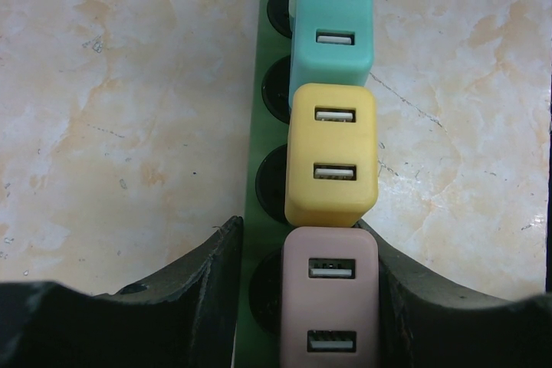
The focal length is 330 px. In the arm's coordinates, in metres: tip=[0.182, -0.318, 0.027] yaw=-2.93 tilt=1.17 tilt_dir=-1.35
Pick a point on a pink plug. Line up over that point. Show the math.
Pink plug: pixel (330, 300)
Going straight down, the gripper lands at: (297, 226)
Offset right in the picture ≈ 0.009 m
Offset up in the picture ≈ -0.029 m
Picture right, in the arm's axes = (cos(yaw), sin(yaw)) = (cos(-2.93), sin(-2.93)) = (-0.978, -0.210)
Picture up, in the arm's axes = (-sin(yaw), cos(yaw)) = (0.210, -0.978)
Move = offset right · picture right + offset up · picture up = 0.009 · (-0.978, -0.210) + (-0.029) · (0.210, -0.978) = (-0.015, 0.026) m
Target = tip + move = (0.182, -0.318) + (-0.015, 0.026) = (0.167, -0.292) m
Length of the move = √((-0.015)² + 0.026²) = 0.030 m
Lined up already (within 0.02 m)? 0.030 ≥ 0.02, so no
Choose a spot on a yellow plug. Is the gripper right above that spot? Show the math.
Yellow plug: pixel (330, 157)
Going straight down, the gripper lands at: (297, 226)
Offset right in the picture ≈ 0.010 m
Offset up in the picture ≈ 0.009 m
Picture right, in the arm's axes = (cos(yaw), sin(yaw)) = (cos(-2.93), sin(-2.93)) = (-0.978, -0.210)
Picture up, in the arm's axes = (-sin(yaw), cos(yaw)) = (0.210, -0.978)
Move = offset right · picture right + offset up · picture up = 0.010 · (-0.978, -0.210) + 0.009 · (0.210, -0.978) = (-0.008, -0.011) m
Target = tip + move = (0.182, -0.318) + (-0.008, -0.011) = (0.174, -0.329) m
Length of the move = √((-0.008)² + (-0.011)²) = 0.014 m
Lined up (within 0.02 m)? 0.014 < 0.02, so yes
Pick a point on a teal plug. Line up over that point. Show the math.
Teal plug: pixel (330, 42)
Going straight down, the gripper lands at: (297, 226)
Offset right in the picture ≈ 0.011 m
Offset up in the picture ≈ 0.048 m
Picture right, in the arm's axes = (cos(yaw), sin(yaw)) = (cos(-2.93), sin(-2.93)) = (-0.978, -0.210)
Picture up, in the arm's axes = (-sin(yaw), cos(yaw)) = (0.210, -0.978)
Move = offset right · picture right + offset up · picture up = 0.011 · (-0.978, -0.210) + 0.048 · (0.210, -0.978) = (-0.001, -0.049) m
Target = tip + move = (0.182, -0.318) + (-0.001, -0.049) = (0.181, -0.367) m
Length of the move = √((-0.001)² + (-0.049)²) = 0.049 m
Lined up already (within 0.02 m)? 0.049 ≥ 0.02, so no
